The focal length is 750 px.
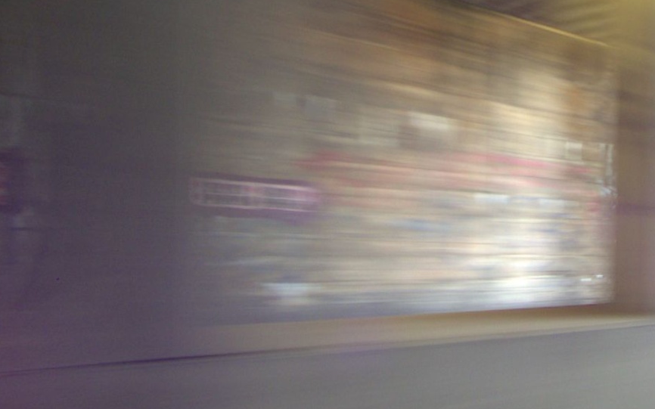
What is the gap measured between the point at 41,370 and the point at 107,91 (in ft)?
8.80

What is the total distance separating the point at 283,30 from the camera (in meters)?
1.87

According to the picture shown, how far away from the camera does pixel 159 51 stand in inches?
68.2

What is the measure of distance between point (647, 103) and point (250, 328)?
643cm

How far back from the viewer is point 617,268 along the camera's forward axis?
3.03m

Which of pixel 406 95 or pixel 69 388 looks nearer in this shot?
pixel 69 388

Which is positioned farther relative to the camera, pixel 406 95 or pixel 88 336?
pixel 406 95

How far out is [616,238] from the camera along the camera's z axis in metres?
3.04

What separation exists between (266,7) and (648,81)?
1681 mm

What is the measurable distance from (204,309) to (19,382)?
204 cm

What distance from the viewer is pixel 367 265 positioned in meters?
9.58

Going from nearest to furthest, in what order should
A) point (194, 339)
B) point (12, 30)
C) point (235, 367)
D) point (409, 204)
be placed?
1. point (12, 30)
2. point (235, 367)
3. point (194, 339)
4. point (409, 204)

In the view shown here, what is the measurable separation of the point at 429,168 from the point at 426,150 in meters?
0.24

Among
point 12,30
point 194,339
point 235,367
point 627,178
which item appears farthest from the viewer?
point 194,339

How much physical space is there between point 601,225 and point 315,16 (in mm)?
1845

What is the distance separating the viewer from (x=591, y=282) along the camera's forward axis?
3.15 m

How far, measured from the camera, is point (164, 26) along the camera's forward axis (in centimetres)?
174

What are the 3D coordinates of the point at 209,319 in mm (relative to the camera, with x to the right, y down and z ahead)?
(-1258, 1223, 8537)

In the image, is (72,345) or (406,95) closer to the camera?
(72,345)

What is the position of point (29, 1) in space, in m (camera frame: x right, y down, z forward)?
(-0.60, -0.40, 1.72)

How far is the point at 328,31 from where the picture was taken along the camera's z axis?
1.83 metres

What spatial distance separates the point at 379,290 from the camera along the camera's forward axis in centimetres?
968

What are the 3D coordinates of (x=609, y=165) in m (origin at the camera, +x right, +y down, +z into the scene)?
(1.21, -0.16, 3.09)
